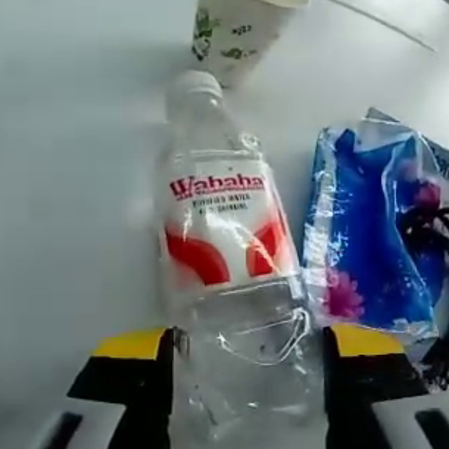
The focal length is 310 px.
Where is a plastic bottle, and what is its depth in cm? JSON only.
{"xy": [234, 292], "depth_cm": 10.4}
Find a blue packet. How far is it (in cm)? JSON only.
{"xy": [379, 170], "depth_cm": 18.3}
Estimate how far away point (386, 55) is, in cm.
33.9
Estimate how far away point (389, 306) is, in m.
0.140
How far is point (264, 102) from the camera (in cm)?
22.1
